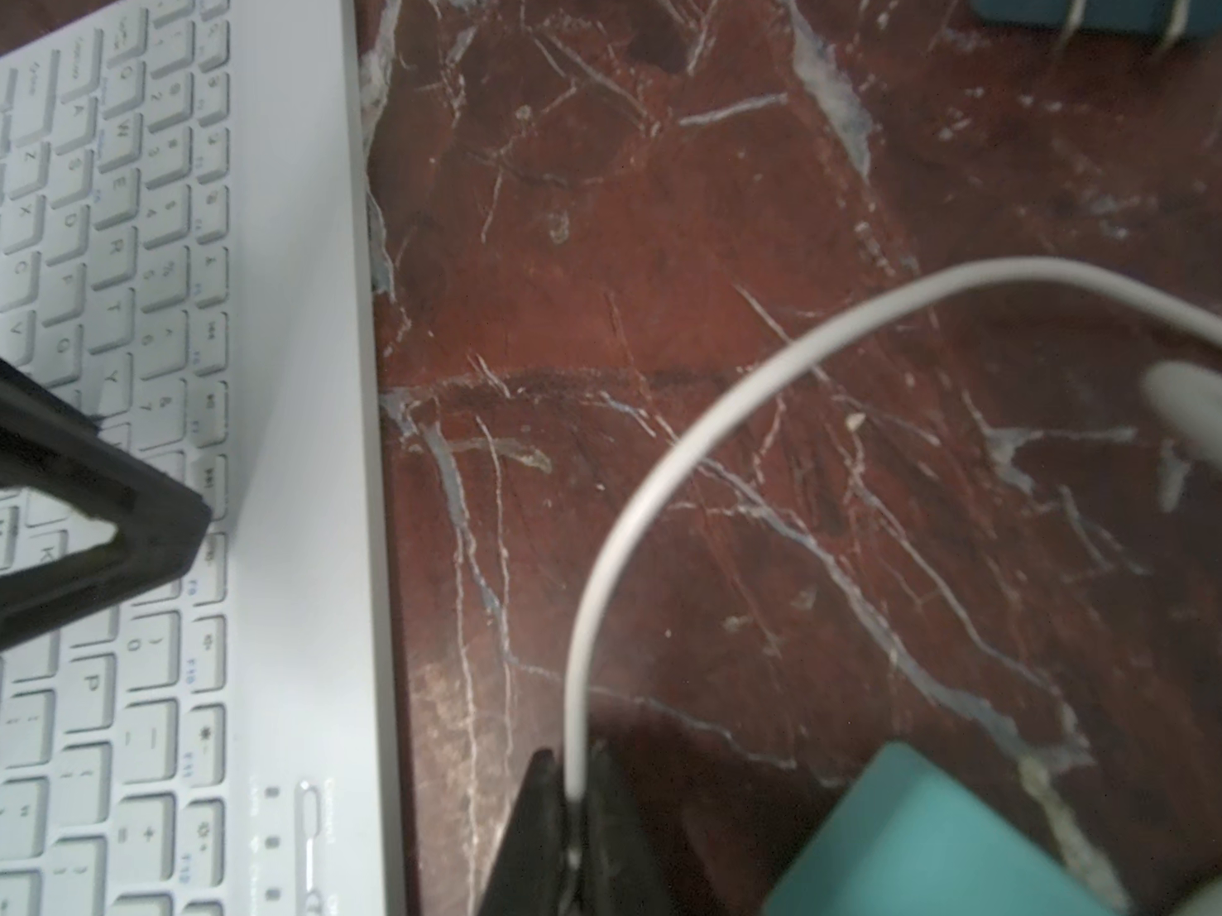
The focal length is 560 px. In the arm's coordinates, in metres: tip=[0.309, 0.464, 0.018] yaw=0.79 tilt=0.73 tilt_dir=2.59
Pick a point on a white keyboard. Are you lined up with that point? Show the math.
White keyboard: pixel (132, 794)
Where the gripper would land if lowered vertically: (571, 776)
Error right in the picture ≈ -0.094 m
Error up in the picture ≈ -0.010 m
Picture right, in the arm's axes = (cos(yaw), sin(yaw)) = (cos(0.79), sin(0.79)) = (0.704, 0.710)
Picture up, in the arm's axes = (-sin(yaw), cos(yaw)) = (-0.710, 0.704)
Move = error right × picture right + error up × picture up = -0.094 × (0.704, 0.710) + (-0.010) × (-0.710, 0.704) = (-0.059, -0.074) m
New position = tip + move = (0.309, 0.464) + (-0.059, -0.074) = (0.250, 0.390) m
Length of the move = √((-0.059)² + (-0.074)²) = 0.095 m
Lined up (within 0.02 m)? 0.095 ≥ 0.02, so no
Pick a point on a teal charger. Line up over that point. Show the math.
Teal charger: pixel (916, 881)
Where the gripper would land if lowered vertically: (571, 776)
Error right in the picture ≈ 0.046 m
Error up in the picture ≈ -0.004 m
Picture right, in the arm's axes = (cos(yaw), sin(yaw)) = (cos(0.79), sin(0.79)) = (0.704, 0.710)
Picture up, in the arm's axes = (-sin(yaw), cos(yaw)) = (-0.710, 0.704)
Move = error right × picture right + error up × picture up = 0.046 × (0.704, 0.710) + (-0.004) × (-0.710, 0.704) = (0.035, 0.030) m
New position = tip + move = (0.309, 0.464) + (0.035, 0.030) = (0.344, 0.494) m
Length of the move = √(0.035² + 0.030²) = 0.046 m
Lined up already (within 0.02 m)? 0.046 ≥ 0.02, so no
